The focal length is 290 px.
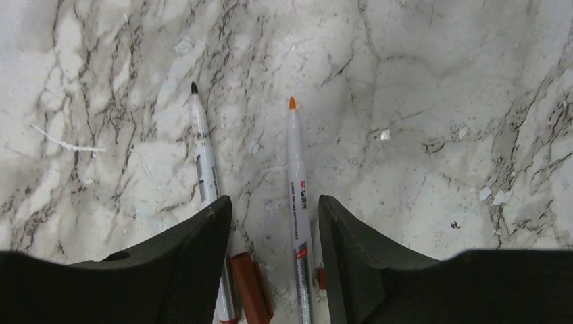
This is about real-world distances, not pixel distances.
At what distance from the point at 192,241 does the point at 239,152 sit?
8.2cm

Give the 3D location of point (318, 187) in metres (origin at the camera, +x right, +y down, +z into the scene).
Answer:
(0.016, 0.012, 0.164)

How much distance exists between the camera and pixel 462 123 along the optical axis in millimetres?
167

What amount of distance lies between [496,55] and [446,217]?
98mm

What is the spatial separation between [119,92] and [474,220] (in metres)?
0.21

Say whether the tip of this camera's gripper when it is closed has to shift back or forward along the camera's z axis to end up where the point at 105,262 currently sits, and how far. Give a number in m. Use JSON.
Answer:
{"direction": "back", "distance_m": 0.083}

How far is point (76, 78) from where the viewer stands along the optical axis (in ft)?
0.52

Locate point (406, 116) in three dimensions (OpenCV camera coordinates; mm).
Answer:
(66, -28, 166)

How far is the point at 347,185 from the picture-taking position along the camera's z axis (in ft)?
0.54

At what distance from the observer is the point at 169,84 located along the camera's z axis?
16.1 cm

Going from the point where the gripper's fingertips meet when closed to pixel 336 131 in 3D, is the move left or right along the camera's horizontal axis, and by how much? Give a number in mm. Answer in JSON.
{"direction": "right", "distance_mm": 34}

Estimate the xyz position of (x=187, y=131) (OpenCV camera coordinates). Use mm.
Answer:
(-56, -19, 162)

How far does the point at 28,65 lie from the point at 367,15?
189 millimetres

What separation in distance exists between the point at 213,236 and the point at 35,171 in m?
0.13

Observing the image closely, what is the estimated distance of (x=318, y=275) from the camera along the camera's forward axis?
0.534 feet

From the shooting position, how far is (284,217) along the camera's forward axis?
0.539ft

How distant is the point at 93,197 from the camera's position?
0.527 ft

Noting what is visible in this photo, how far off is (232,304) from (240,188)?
0.06 m

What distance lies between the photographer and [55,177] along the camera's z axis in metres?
0.16

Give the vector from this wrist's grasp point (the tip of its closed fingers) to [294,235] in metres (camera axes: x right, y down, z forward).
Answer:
(0.010, 0.019, 0.009)

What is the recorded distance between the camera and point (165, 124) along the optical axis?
161mm

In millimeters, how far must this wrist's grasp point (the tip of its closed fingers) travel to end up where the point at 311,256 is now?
39
